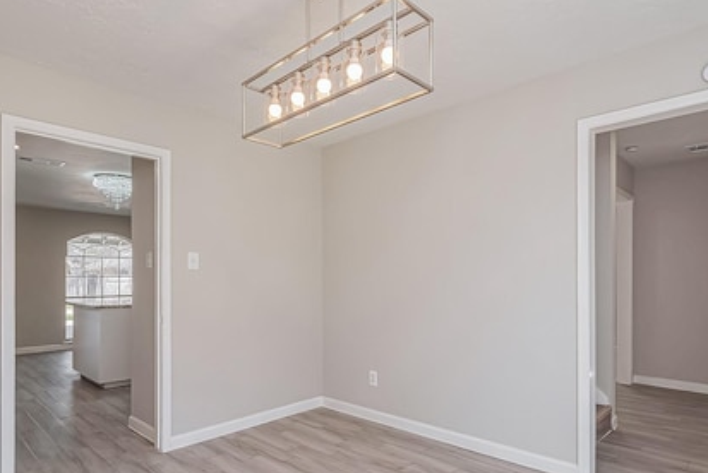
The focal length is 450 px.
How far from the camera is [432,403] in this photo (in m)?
3.38

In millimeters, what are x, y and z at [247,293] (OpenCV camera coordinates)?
(-891, 495, 3728)

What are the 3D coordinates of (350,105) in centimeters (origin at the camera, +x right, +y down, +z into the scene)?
(-3, -95, 342)

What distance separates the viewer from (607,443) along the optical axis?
10.7 feet

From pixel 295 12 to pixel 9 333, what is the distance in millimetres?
2378

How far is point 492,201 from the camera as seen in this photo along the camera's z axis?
10.4 ft

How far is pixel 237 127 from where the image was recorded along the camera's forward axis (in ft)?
12.3

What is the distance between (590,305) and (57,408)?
4.69 meters

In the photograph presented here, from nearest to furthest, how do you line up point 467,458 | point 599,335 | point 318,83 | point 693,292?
1. point 318,83
2. point 467,458
3. point 599,335
4. point 693,292

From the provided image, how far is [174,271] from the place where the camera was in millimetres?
3281

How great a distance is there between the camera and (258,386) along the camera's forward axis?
3726 mm

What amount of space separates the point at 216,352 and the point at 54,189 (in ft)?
16.1

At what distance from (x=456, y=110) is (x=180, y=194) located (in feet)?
7.01

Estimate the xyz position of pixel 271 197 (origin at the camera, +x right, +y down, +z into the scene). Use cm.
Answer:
(-72, -32, 399)

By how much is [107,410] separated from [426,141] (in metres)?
3.79

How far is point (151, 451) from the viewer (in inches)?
123

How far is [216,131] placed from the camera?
363cm

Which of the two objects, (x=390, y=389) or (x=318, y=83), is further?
(x=390, y=389)

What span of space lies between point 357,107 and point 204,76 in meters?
1.10

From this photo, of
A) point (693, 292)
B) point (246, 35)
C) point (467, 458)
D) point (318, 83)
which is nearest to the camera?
point (318, 83)

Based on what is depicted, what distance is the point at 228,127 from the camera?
371 centimetres

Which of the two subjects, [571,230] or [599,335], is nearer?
[571,230]

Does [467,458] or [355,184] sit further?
[355,184]
